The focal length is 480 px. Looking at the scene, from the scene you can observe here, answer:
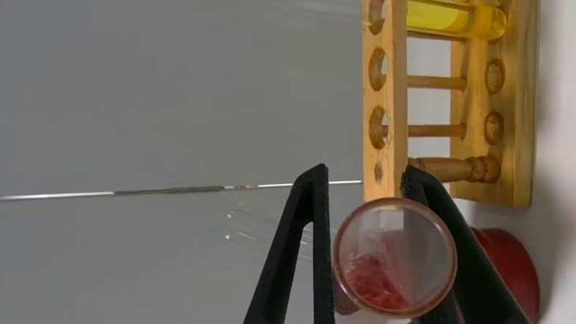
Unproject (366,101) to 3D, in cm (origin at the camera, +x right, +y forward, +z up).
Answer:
(4.4, 26.2, 3.3)

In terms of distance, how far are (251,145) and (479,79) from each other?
0.726 feet

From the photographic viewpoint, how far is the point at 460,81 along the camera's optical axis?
296 mm

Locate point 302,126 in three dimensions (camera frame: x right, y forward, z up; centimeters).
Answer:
(1.5, 45.4, 3.3)

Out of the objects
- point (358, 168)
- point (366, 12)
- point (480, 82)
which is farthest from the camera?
point (358, 168)

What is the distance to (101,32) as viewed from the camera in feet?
1.352

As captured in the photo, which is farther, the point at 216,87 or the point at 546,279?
the point at 216,87

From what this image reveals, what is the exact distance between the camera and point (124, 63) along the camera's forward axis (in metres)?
0.417

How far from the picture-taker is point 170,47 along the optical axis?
42.5cm

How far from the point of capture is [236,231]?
444 millimetres

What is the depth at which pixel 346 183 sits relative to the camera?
467 millimetres

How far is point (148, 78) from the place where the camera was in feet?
1.385

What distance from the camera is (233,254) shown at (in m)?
0.445

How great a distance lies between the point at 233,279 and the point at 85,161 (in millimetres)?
165

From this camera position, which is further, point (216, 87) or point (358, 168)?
point (358, 168)

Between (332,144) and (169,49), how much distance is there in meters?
0.168

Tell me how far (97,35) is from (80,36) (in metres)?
0.013

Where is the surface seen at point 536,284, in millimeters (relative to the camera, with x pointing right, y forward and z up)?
(139, 251, -68)

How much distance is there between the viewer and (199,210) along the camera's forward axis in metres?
0.436

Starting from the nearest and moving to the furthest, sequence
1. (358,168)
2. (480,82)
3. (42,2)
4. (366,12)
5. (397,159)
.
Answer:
(397,159)
(366,12)
(480,82)
(42,2)
(358,168)

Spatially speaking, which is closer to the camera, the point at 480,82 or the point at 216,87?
the point at 480,82

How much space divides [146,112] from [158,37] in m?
0.064

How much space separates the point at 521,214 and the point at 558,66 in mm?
84
